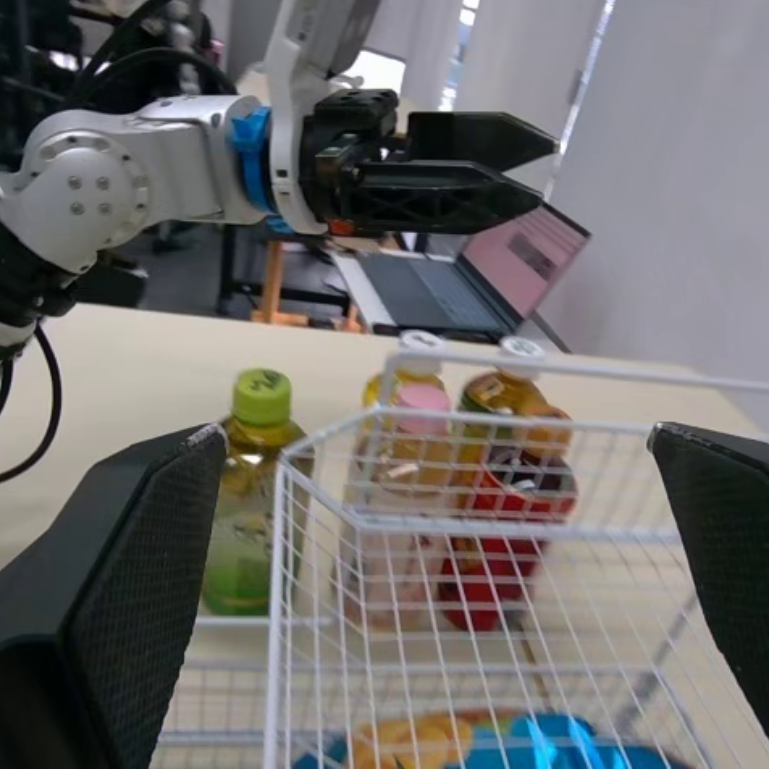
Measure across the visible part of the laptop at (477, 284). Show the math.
True span: about 33.3 cm
Edge pixels: (386, 310), (574, 257)
Span in pixels = sqrt((574 - 386)^2 + (310 - 257)^2) = 195 px
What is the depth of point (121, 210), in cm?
28.2
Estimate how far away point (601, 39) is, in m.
1.265
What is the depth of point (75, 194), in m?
0.272
